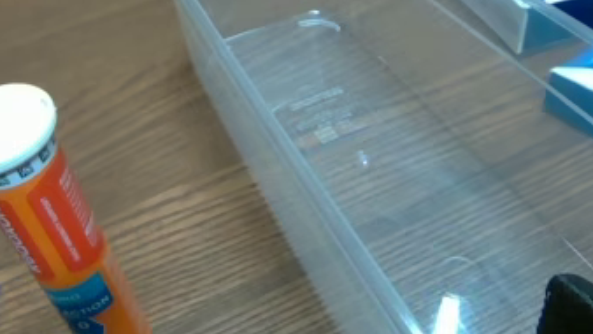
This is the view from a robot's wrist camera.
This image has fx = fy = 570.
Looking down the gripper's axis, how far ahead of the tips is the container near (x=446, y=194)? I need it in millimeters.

168

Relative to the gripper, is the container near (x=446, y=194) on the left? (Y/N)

N

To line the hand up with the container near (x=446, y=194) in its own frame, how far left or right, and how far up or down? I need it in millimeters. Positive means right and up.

[91, -101]

